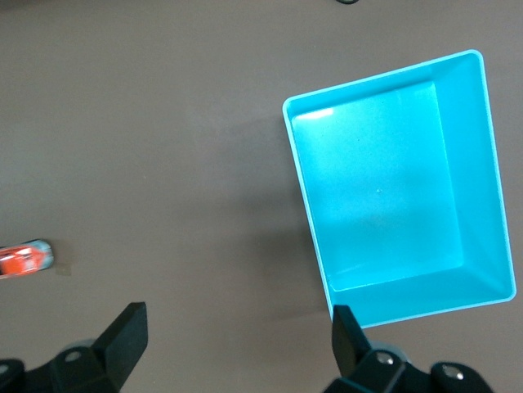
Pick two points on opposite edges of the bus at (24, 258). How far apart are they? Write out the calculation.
Physical size ~ 5.0 cm
Edge pixels: (22, 244), (28, 274)
Size in the image = sqrt((28 - 22)**2 + (274 - 244)**2) = 31 px
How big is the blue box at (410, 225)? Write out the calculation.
Physical size ~ 31.7 cm
Edge pixels: (380, 74), (428, 315)
Size in the image = sqrt((428 - 380)**2 + (315 - 74)**2) = 246 px
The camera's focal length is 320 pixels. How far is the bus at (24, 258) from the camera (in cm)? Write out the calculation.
Distance from the camera = focal length * physical size / size in the image = 320 * 5.0 / 31 = 51.6 cm
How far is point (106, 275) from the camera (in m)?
0.551
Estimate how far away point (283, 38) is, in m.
0.477
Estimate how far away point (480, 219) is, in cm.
43.1
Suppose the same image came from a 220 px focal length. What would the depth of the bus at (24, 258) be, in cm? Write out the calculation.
Distance from the camera = focal length * physical size / size in the image = 220 * 5.0 / 31 = 35.5 cm
